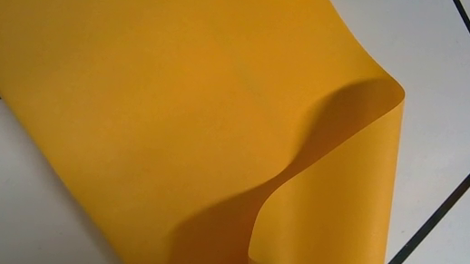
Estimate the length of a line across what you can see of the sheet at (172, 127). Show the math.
Real size: about 10.3 cm
Edge pixels: (24, 127), (399, 127)
Apparent size = 399 - 24 = 375 px
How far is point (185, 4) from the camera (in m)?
0.095
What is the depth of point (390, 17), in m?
0.127
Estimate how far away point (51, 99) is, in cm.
8.1
